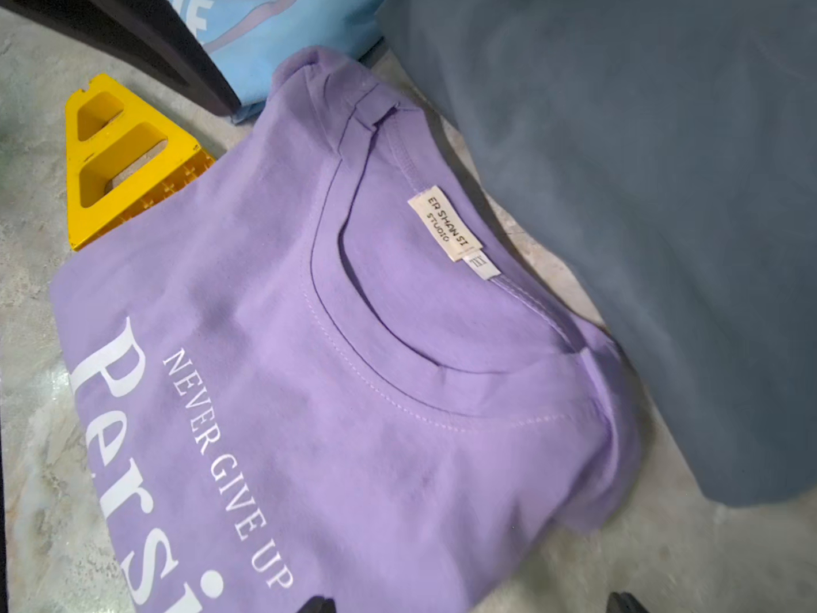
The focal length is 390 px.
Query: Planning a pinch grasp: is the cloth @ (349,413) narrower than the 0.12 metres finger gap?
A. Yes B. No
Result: B
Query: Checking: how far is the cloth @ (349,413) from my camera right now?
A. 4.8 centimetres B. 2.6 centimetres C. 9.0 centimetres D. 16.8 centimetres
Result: D
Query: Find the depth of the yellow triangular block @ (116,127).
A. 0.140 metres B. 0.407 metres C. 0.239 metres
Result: C
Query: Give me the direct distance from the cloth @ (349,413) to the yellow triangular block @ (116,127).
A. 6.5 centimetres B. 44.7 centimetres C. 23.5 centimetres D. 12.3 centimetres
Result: C
